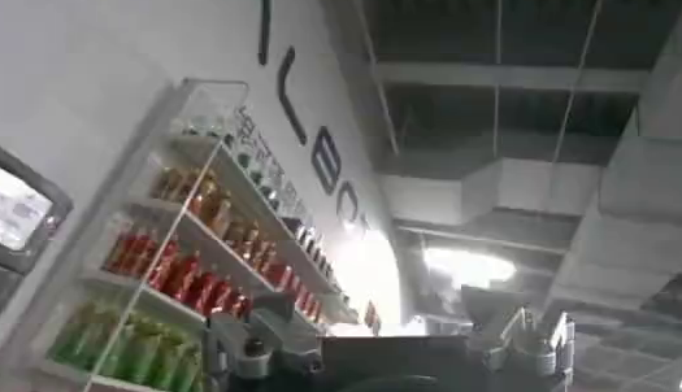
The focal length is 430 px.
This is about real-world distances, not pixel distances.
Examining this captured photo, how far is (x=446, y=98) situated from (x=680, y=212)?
8.511ft

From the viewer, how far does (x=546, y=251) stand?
5616 mm

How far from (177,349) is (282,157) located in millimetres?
1501

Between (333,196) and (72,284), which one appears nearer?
(72,284)

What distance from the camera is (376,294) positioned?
6005mm

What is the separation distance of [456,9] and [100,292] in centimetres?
377.9

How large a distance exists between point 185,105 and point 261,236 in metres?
0.797

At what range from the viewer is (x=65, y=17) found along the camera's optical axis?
59.27 inches

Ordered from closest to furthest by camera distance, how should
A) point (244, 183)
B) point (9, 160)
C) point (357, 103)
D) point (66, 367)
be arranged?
point (9, 160)
point (66, 367)
point (244, 183)
point (357, 103)

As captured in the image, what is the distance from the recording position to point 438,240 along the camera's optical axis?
6685mm

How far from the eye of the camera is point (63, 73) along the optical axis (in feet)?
5.021

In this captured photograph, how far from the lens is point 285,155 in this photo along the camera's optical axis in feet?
10.235

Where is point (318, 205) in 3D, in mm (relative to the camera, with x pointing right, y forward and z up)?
(-189, 3807, -86)

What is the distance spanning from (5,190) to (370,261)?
5062mm

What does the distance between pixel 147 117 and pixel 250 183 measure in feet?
1.720

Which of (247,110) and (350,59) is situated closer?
(247,110)

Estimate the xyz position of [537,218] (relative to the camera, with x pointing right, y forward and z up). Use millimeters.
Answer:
(2664, 5698, -309)

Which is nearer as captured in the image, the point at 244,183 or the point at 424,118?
the point at 244,183

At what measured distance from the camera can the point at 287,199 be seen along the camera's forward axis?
323.2 centimetres

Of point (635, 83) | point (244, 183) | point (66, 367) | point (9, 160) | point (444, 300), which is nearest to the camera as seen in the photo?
point (9, 160)

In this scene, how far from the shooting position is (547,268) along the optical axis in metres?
6.257

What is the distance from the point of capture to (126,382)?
5.498 feet

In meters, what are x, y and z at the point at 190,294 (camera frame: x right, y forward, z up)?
(-0.680, 1.977, -0.444)
